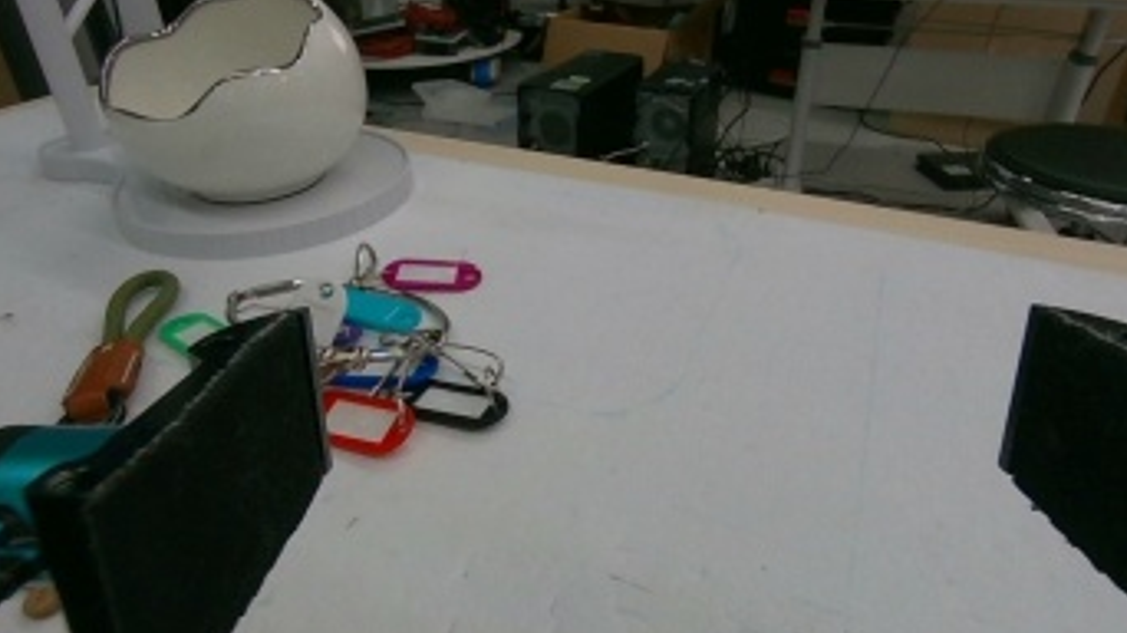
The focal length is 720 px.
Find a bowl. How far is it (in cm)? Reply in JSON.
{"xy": [235, 90], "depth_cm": 33.9}
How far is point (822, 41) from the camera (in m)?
1.725
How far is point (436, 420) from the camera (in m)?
0.263
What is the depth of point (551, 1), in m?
3.253
